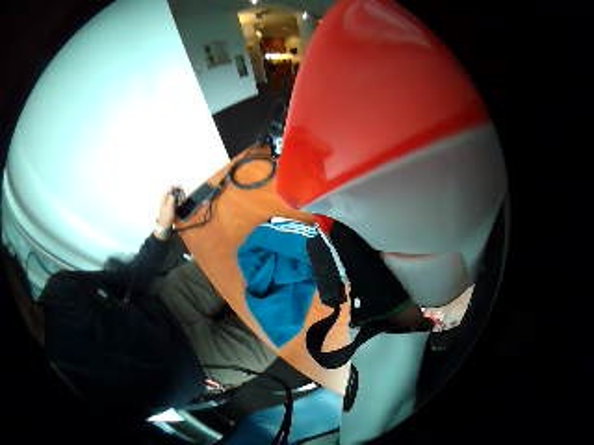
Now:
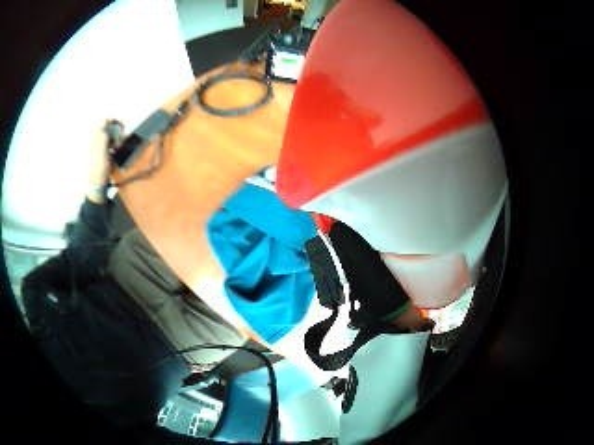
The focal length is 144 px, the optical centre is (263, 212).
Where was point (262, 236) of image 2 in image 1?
[270, 255]
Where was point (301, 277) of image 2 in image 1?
[298, 286]
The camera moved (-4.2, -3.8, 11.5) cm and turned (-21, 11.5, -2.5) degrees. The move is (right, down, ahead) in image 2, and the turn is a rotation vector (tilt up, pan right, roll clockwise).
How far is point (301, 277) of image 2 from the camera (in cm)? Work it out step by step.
In image 1: (298, 286)
Lens distortion: too large to triangulate
Depth by eye: about 15.7 cm
